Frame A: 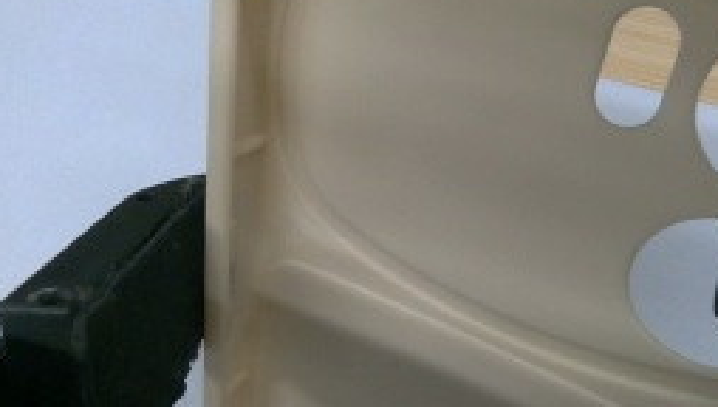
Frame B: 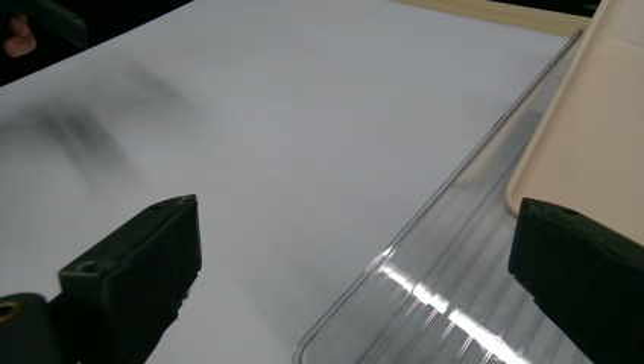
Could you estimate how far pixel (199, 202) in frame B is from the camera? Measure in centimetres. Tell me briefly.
It's 25.7 cm away.
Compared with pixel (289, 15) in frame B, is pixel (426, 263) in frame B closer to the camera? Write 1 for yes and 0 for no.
1
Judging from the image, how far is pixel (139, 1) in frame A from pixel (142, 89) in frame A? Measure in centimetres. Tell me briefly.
That's roughly 4.4 cm.
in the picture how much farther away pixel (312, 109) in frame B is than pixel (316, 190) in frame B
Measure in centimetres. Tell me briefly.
Pixel (312, 109) in frame B is farther by 6.3 cm.
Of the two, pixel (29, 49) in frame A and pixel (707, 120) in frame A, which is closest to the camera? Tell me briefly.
That would be pixel (707, 120) in frame A.
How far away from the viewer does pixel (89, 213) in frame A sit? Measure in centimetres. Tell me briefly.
Around 20.7 cm.
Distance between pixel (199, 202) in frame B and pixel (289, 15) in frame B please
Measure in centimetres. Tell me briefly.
About 31.5 cm.
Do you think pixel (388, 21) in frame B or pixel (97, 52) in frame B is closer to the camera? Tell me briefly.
Pixel (388, 21) in frame B is closest.
